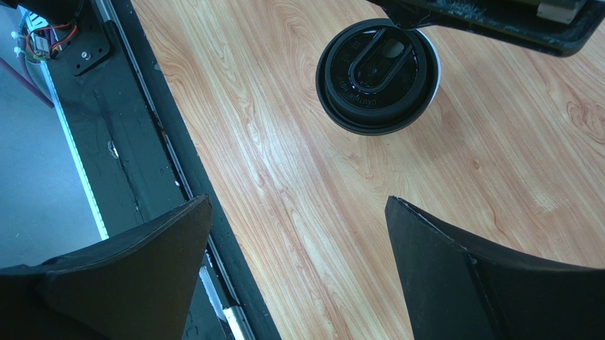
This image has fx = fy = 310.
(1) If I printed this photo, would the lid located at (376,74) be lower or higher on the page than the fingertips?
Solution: higher
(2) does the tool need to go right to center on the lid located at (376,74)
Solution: yes
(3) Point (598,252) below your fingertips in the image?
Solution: yes
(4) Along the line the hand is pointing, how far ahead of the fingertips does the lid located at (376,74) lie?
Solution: roughly 11.0 centimeters
